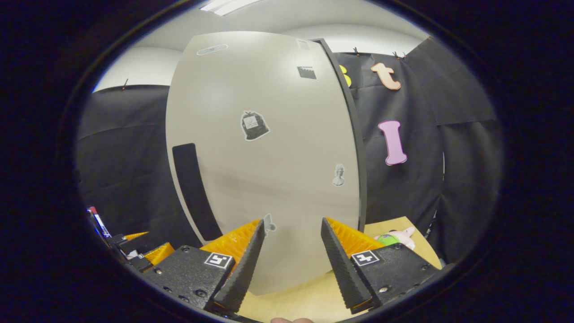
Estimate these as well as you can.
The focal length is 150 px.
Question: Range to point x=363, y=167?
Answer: 337 mm

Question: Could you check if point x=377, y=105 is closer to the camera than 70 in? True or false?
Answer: True

